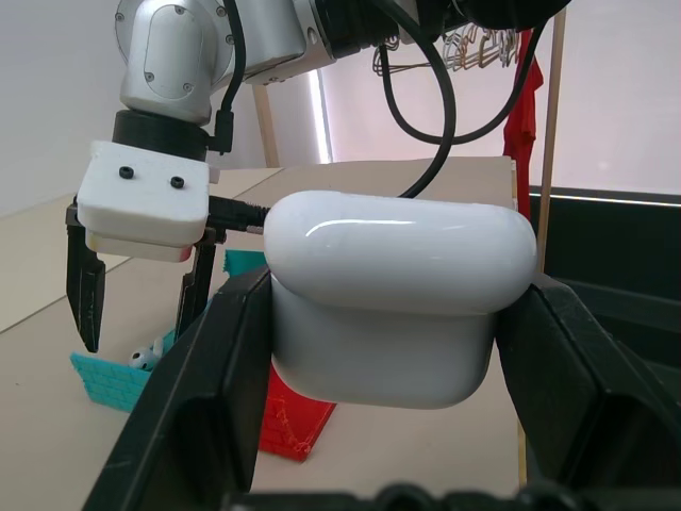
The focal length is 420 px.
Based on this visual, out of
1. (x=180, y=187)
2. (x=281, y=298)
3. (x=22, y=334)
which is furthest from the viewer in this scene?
(x=22, y=334)

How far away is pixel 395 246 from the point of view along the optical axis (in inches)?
2.77

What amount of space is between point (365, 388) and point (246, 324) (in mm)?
32

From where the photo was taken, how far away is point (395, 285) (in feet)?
0.24

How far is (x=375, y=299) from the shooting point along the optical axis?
0.07 meters

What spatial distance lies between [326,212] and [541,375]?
47 millimetres

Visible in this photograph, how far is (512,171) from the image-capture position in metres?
0.58

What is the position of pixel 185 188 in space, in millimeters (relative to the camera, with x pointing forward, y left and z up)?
(169, 63, 28)

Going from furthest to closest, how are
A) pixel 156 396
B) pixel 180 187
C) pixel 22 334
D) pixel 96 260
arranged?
pixel 22 334
pixel 96 260
pixel 180 187
pixel 156 396

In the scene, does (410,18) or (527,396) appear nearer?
(527,396)

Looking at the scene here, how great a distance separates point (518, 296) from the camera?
0.08 meters

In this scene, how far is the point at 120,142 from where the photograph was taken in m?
0.21

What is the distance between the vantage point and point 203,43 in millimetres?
219

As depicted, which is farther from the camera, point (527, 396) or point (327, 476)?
point (327, 476)

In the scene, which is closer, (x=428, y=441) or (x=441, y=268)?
(x=441, y=268)

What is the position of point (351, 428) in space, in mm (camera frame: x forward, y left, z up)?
(204, -6, -84)

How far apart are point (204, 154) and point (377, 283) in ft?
0.61

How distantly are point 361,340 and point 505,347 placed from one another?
3.1cm

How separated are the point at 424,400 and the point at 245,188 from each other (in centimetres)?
61.8

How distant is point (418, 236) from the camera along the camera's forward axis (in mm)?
70

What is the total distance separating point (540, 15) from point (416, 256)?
222mm

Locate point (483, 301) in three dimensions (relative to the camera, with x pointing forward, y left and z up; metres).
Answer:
(0.073, -0.025, -0.008)

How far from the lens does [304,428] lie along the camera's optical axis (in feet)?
0.67
